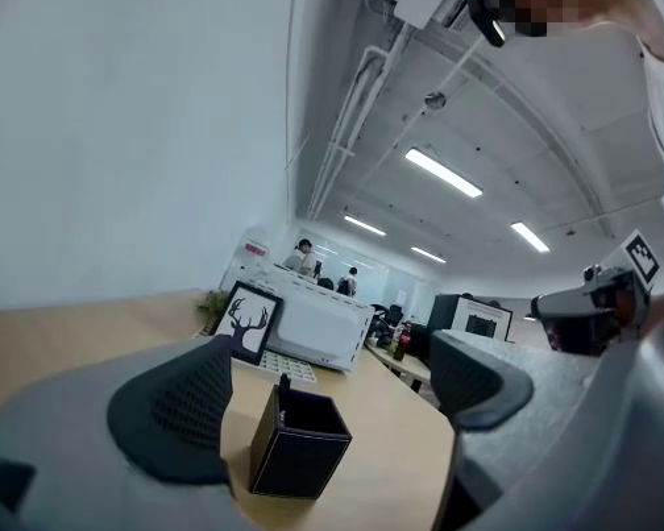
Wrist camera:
- What distance separates the spot at pixel <194, 148> from the camera? Use a full sentence.
- Looking through the camera, the spot at pixel <194, 148> is about 0.609 m away.
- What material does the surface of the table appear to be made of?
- The table surface appears to be made of light-coloured wood or a wood-effect laminate.
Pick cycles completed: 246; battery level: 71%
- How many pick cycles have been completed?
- A total of 246 pick cycles have been completed.
- The spot at pixel <416, 125> — depth? Use a full sentence.
- The camera sees the spot at pixel <416, 125> at a depth of 2.473 m.
- Relative to the camera, is the spot at pixel <294, 328> farther off than the pen at pixel <283, 386>?
- yes
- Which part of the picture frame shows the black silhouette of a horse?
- The picture frame does not show a horse; it shows the dark silhouette of a deer's head with antlers.
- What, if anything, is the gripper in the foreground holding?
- Nothing.
